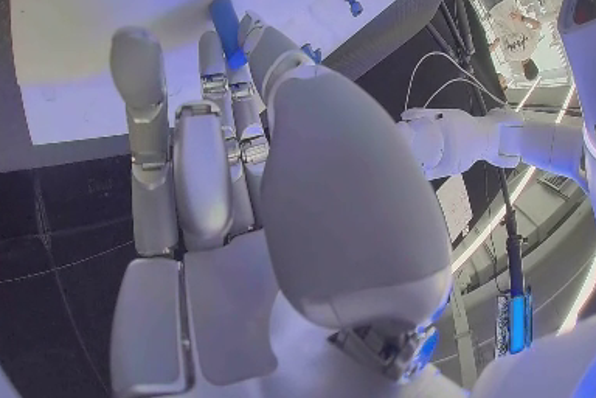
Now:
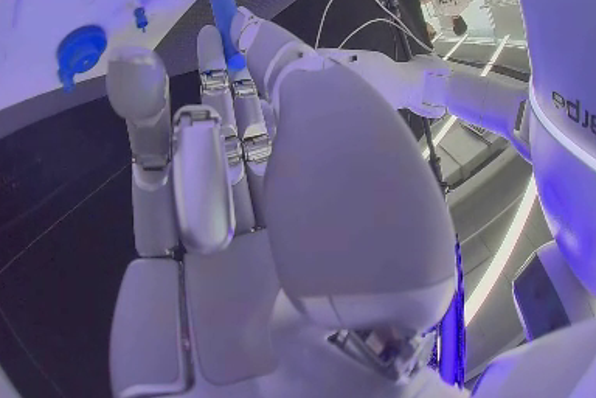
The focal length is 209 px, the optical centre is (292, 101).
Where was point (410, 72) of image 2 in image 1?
[487, 125]
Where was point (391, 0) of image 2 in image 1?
[464, 57]
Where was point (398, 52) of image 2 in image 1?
[474, 107]
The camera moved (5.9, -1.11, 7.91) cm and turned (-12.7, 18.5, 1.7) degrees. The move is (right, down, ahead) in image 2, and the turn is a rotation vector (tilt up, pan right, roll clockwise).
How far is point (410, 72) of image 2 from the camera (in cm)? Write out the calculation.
Match in image 1: (487, 125)
Lens distortion: too large to triangulate
Depth ≈ 41.6 cm
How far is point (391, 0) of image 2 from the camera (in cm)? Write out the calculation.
Match in image 1: (464, 57)
Lens distortion: too large to triangulate
Depth ≈ 64.7 cm
